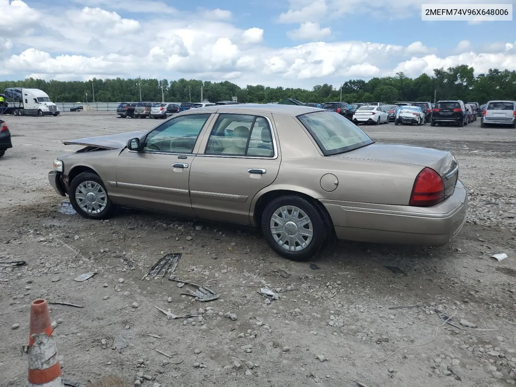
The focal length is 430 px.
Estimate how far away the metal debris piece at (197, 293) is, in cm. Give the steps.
Edge pixels: (187, 284), (219, 297)
True span ≈ 30.4 cm
Apparent span = sqrt((219 - 187)^2 + (297 - 284)^2) = 35 px
Distance from the camera = focal length * true span / apparent span = 430 * 30.4 / 35 = 373.5 cm
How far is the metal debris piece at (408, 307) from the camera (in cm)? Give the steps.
Edge pixels: (387, 308), (428, 306)
True span ≈ 34.0 cm
Apparent span = sqrt((428 - 387)^2 + (308 - 306)^2) = 41 px
Distance from the camera = focal length * true span / apparent span = 430 * 34.0 / 41 = 356.6 cm
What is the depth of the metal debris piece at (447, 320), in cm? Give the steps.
Edge pixels: (435, 309), (462, 329)
True span ≈ 26.4 cm
Apparent span = sqrt((462 - 435)^2 + (329 - 309)^2) = 34 px
Distance from the camera = focal length * true span / apparent span = 430 * 26.4 / 34 = 333.9 cm
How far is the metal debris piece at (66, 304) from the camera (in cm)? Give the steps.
Edge pixels: (48, 302), (83, 306)
True span ≈ 30.4 cm
Apparent span = sqrt((83 - 48)^2 + (306 - 302)^2) = 35 px
Distance from the camera = focal length * true span / apparent span = 430 * 30.4 / 35 = 373.5 cm
